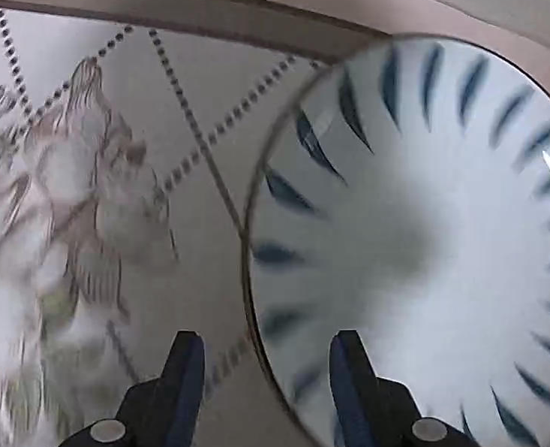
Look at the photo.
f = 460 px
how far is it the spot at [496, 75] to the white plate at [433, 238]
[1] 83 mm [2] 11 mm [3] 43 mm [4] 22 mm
1
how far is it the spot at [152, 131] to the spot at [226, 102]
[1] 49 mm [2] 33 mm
2
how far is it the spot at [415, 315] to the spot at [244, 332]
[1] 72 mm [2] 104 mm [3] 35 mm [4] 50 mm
1
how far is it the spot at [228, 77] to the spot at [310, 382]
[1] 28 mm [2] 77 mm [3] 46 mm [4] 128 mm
4
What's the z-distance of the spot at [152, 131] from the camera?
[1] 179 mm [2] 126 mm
1
